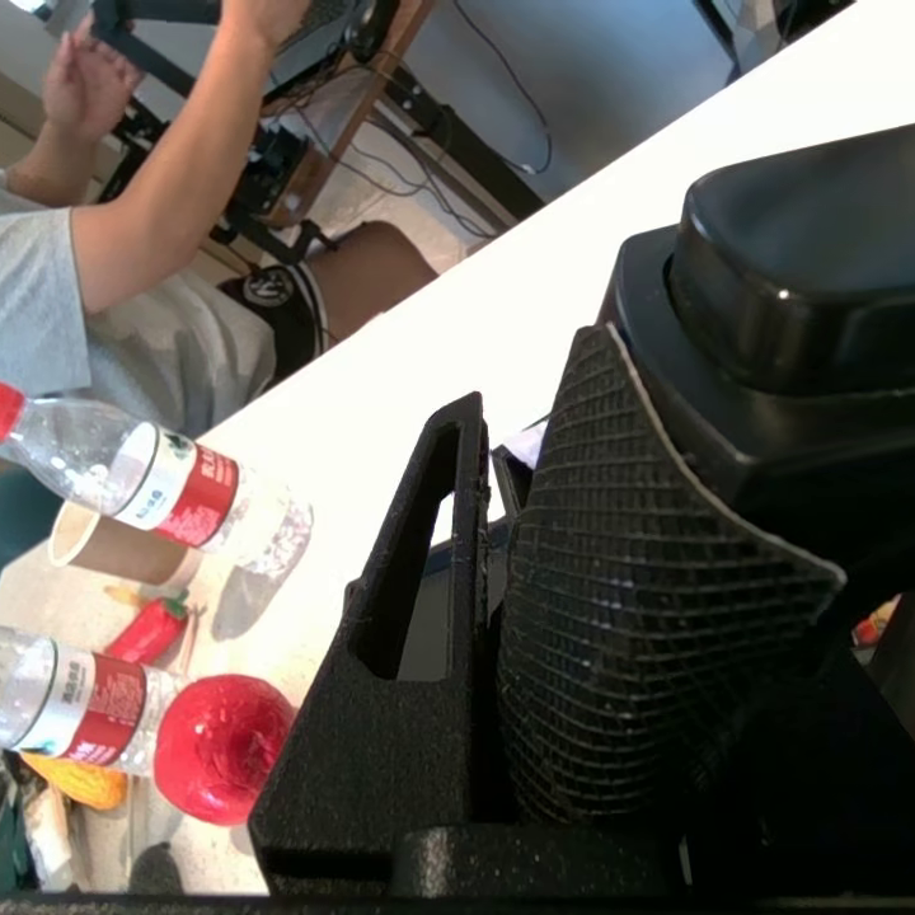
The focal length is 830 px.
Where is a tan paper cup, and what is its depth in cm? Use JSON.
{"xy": [99, 544], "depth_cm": 60.0}
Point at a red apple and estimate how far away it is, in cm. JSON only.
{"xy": [223, 732], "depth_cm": 43.3}
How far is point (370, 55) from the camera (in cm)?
104.8
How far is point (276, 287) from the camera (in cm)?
125.4
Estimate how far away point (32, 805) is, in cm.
60.8
